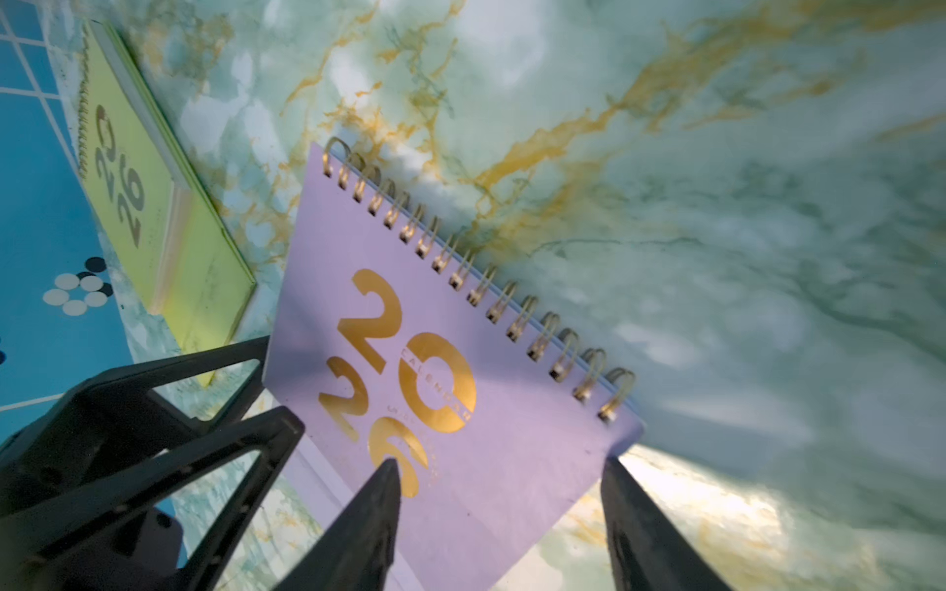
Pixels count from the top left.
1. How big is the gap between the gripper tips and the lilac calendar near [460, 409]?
3.0 cm.
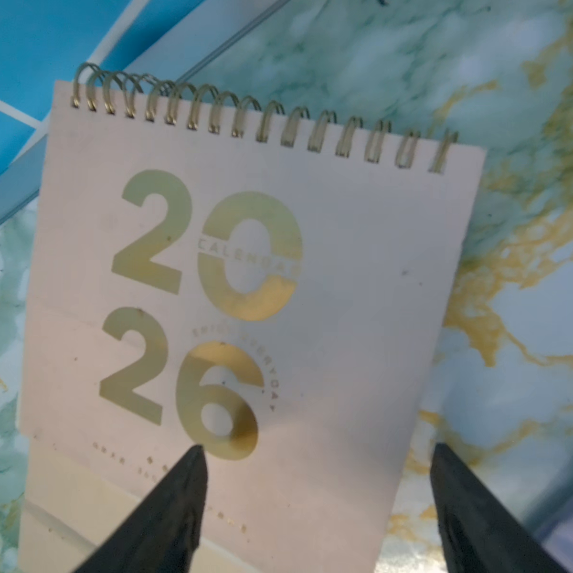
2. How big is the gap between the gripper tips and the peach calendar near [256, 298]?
4.9 cm.
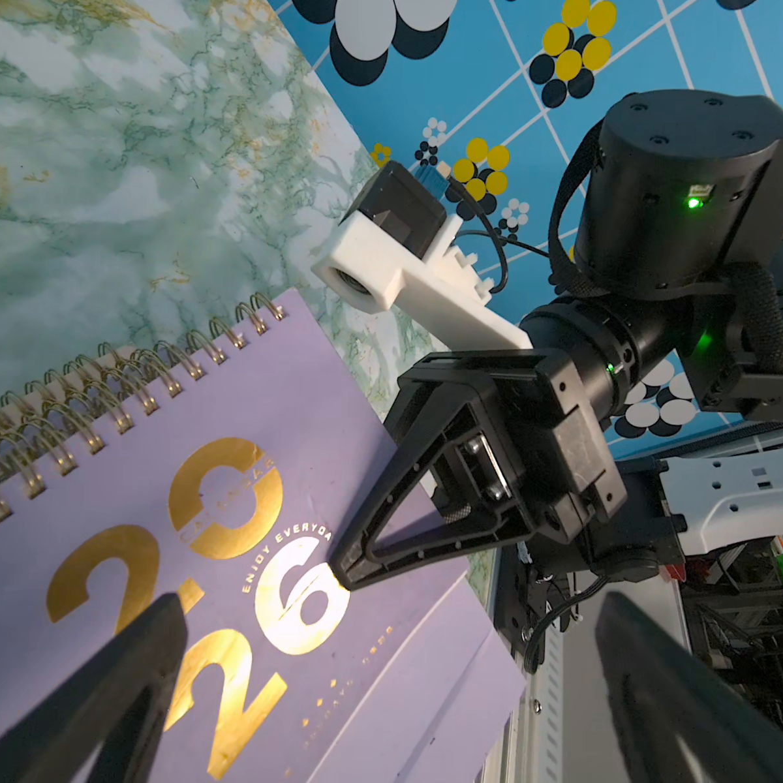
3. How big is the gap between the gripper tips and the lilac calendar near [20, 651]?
10.4 cm.
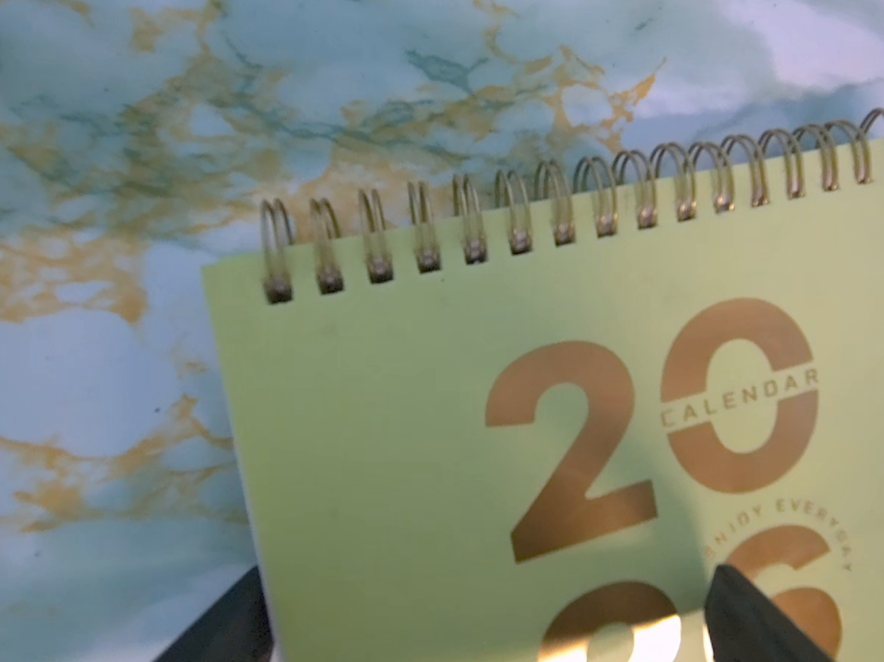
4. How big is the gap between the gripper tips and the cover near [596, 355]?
4.8 cm.
